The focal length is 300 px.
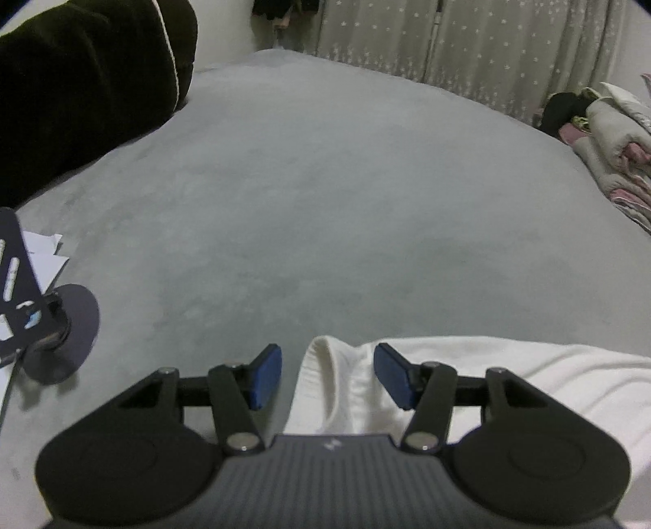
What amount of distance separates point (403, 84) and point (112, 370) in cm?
116.9

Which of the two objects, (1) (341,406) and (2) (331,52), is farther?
(2) (331,52)

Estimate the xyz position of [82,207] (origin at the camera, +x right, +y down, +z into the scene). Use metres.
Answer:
(-0.275, -0.076, 0.236)

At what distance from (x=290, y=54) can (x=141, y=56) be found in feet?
3.511

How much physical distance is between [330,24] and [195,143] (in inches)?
85.97

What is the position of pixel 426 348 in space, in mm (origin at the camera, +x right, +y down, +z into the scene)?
(57, 43, 174)

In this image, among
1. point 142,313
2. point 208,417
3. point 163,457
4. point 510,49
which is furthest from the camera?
point 510,49

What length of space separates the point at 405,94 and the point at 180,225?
813 millimetres

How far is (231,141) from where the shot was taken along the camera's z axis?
1.191 ft

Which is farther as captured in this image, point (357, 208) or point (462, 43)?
point (462, 43)

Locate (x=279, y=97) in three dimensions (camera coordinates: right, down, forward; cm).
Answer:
(-11.4, -38.3, 54.9)

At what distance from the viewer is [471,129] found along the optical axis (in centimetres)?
61.7

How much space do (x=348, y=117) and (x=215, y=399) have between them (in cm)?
53.2

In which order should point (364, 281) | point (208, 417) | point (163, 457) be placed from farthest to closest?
point (364, 281) > point (208, 417) > point (163, 457)

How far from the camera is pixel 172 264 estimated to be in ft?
0.669

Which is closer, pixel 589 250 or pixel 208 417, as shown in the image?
pixel 208 417

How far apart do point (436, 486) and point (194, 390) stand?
0.076m

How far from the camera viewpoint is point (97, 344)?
14.8 centimetres

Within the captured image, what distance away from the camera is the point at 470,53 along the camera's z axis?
150.7 centimetres

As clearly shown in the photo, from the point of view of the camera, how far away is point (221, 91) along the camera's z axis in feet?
1.864

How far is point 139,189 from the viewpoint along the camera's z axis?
26.6 cm

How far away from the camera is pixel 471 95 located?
1714 mm

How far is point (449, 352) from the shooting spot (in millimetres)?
174
